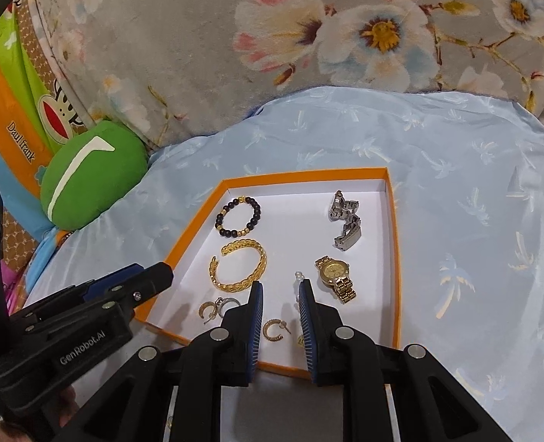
The spot at [258, 433] vs the spot at [134, 176]: is the first one nearer the camera? True or false?
true

Along the optical axis, what's the offset from the spot at [318, 375] to the spot at [390, 173] (centimeters)? Number only.
19.4

Depth of the spot at [197, 195] minus depth of the spot at [405, 322] (centimeters)? Number only.
21.4

How far away does the spot at [135, 375] sit from the point where this was shot (centimeters)? Number only.
5.3

